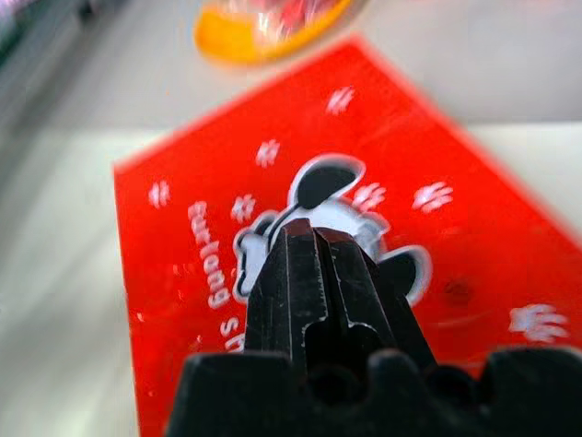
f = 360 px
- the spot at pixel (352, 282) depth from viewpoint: 2.8 inches.
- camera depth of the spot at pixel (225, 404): 2.0 inches.
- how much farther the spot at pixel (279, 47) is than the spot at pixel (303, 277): 11.0 inches.
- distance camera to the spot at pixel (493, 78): 9.8 inches.
